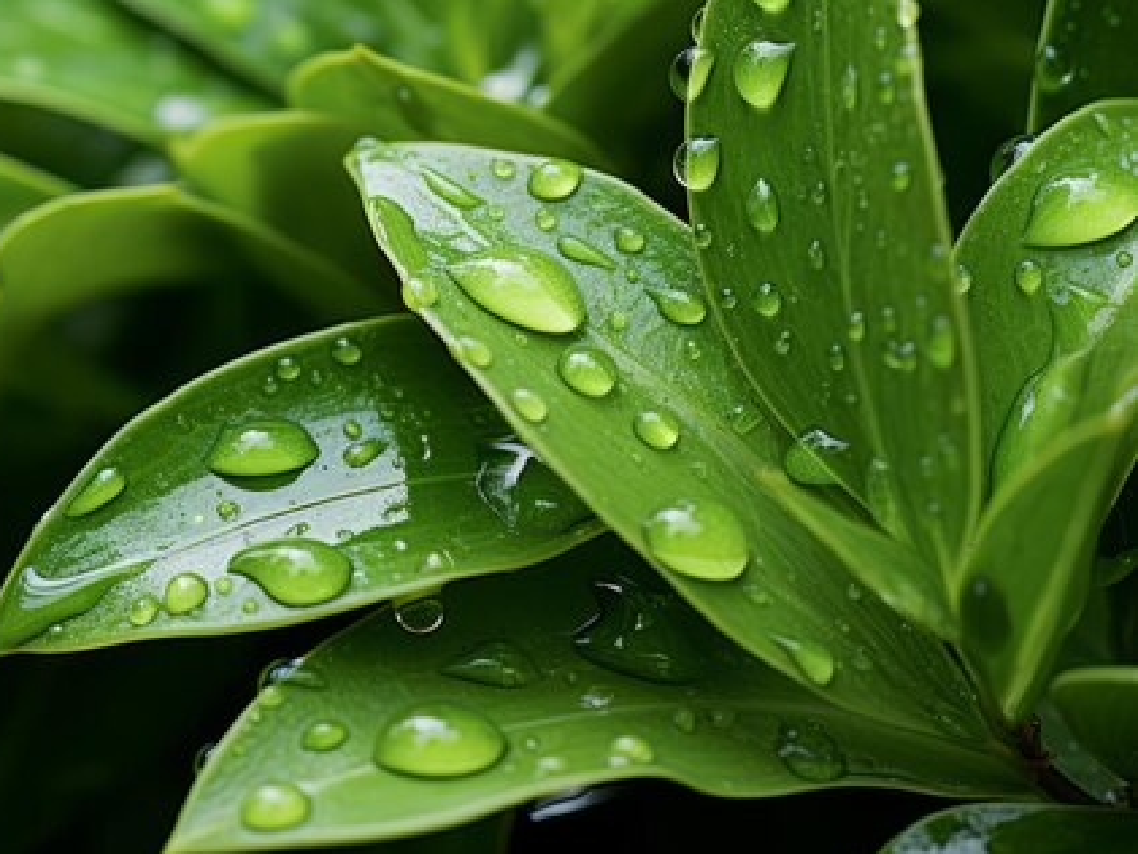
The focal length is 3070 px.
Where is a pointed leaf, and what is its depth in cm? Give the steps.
Pixel: (539, 720)
Edge pixels: (214, 752), (1017, 760)
Span in pixels = √((1017 - 214)² + (760 - 752)²) = 803 px
True span ≈ 4.9 cm
Depth = focal length × true span / span in pixels = 3070 × 4.9 / 803 = 18.7 cm
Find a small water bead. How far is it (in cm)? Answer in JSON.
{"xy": [523, 290], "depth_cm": 19.0}
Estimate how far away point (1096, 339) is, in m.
0.188
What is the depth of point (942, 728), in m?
0.189
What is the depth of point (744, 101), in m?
0.192
